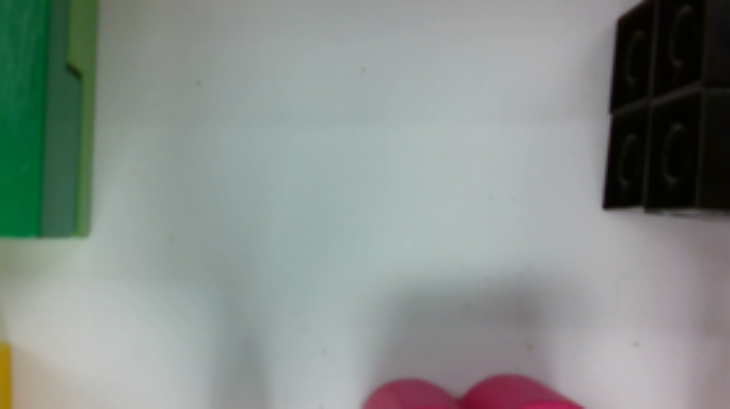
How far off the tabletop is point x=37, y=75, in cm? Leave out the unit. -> 2.8
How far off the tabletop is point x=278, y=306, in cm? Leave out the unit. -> 0.0
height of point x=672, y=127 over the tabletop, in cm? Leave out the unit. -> 2.8
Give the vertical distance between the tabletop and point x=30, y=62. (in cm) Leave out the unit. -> 2.9
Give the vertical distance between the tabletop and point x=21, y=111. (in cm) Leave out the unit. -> 2.9
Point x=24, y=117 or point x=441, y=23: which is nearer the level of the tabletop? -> point x=441, y=23
